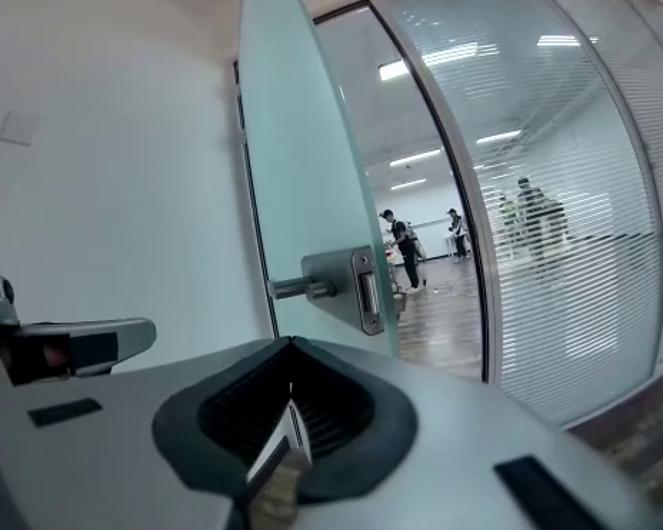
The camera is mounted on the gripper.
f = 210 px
Q: How far away from the viewer does pixel (483,320) sit? Roughly is fine. Reply in plain English.
A: I'd estimate 77 centimeters.
Q: Which is the more distant of pixel (249,273) and pixel (146,217)? Reply in plain English.
A: Looks like pixel (249,273).
Q: I want to know how far pixel (455,86) is from the camera. Roughly is fine. Reply in plain English.
A: About 68 centimeters.
Q: which is deeper pixel (167,330) or pixel (190,320)
Reply in plain English.
A: Farther: pixel (190,320)
Q: Pixel (190,320) is how far from pixel (455,86)? Roughly is fine. Reply in plain English.
A: About 137 centimeters.
Q: How far into the scene is pixel (467,193), counting from the camera? Roughly is fine. Reply in plain English.
A: Approximately 72 centimeters.
Q: Distance of pixel (249,273) relative to pixel (483,320)? Roughly is fine. Reply in plain English.
A: It's about 101 centimeters.
Q: Checking: how far is pixel (146,217) from pixel (167,330)? Roughly is fine. Reply in plain English.
A: Roughly 36 centimeters in a straight line.
